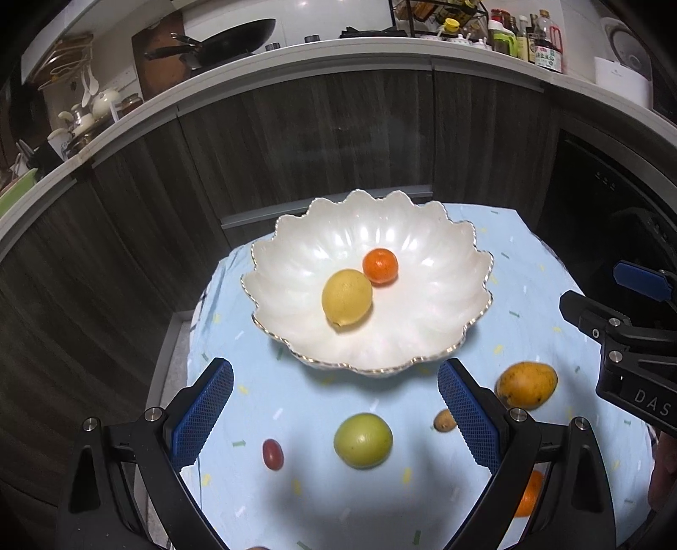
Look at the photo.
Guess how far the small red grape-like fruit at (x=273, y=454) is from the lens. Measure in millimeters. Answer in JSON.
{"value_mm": 195}
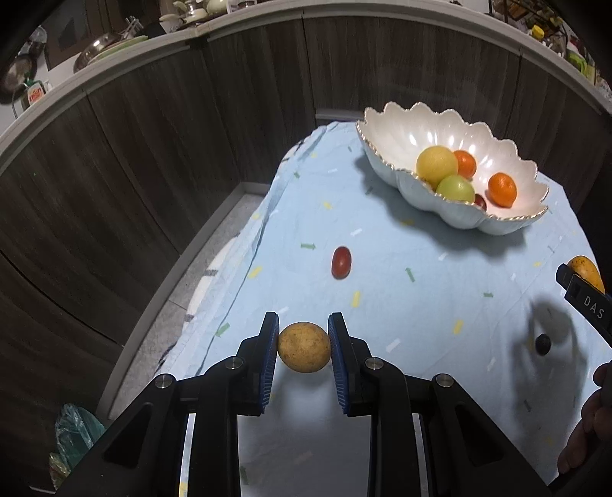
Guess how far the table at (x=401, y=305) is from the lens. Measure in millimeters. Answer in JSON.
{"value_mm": 186}
